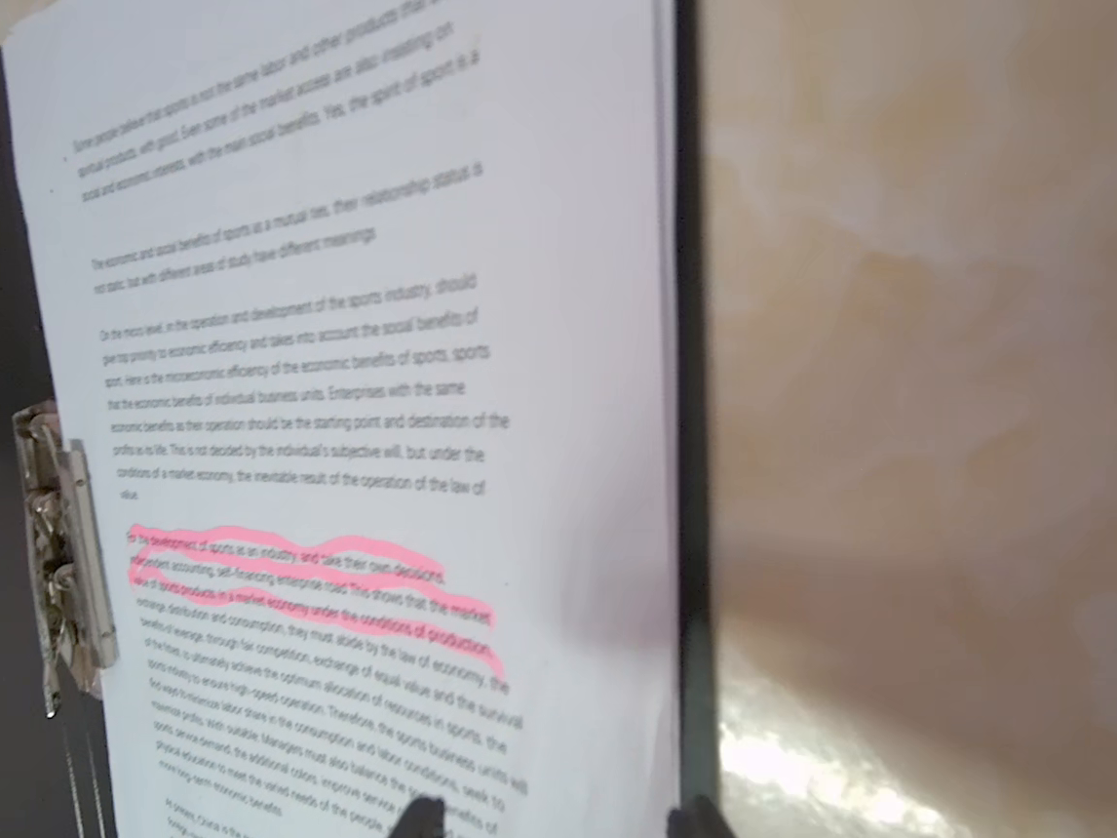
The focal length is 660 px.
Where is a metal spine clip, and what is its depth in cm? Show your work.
Position in the image: (63, 529)
Edge pixels: (49, 401), (82, 691)
Size in pixels = sqrt((82 - 49)^2 + (691 - 401)^2) = 292 px
Physical size ≈ 9.8 cm
Depth = focal length * physical size / size in pixels = 660 * 9.8 / 292 = 22.2 cm
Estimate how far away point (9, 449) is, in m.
0.242
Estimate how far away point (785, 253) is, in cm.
10.4
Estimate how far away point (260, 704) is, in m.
0.184
